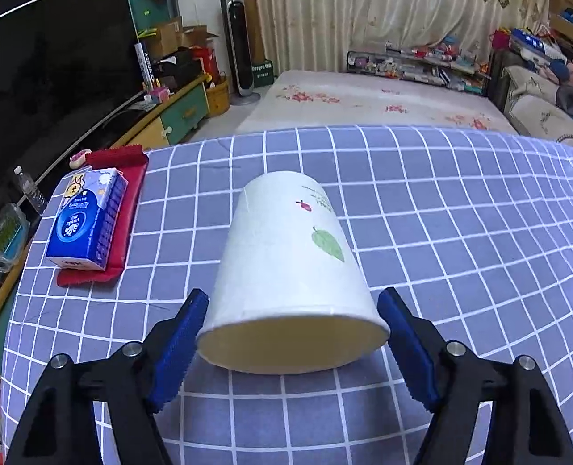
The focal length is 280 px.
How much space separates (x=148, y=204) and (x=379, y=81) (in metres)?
2.109

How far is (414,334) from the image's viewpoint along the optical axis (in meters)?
0.077

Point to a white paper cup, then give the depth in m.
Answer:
(288, 270), 0.083 m

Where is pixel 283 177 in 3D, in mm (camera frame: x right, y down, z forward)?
(-1, -24, 121)

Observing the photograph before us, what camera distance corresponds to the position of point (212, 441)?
0.089 m

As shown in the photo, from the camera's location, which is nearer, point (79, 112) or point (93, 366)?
point (93, 366)

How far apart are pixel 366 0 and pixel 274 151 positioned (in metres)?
2.558

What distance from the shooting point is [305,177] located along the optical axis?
4.90 inches

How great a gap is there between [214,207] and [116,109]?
1591 mm

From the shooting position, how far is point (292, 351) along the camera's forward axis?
0.089 m

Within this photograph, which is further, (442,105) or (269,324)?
(442,105)

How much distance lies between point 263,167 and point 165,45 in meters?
1.761

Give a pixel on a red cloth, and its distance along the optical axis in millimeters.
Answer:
[127, 198], 173 millimeters

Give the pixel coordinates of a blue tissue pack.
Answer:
(86, 220)

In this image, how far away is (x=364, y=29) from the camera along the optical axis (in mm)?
1891

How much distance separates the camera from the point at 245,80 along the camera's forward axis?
196.0 cm

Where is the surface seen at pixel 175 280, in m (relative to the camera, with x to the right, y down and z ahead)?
(-0.062, 0.027, 0.143)

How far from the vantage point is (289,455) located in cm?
8.3

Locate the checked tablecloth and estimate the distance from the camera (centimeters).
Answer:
(470, 243), 14.1 centimeters

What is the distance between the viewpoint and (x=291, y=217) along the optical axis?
10.2 cm

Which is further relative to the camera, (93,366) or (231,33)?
(231,33)

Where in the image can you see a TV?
(23, 87)
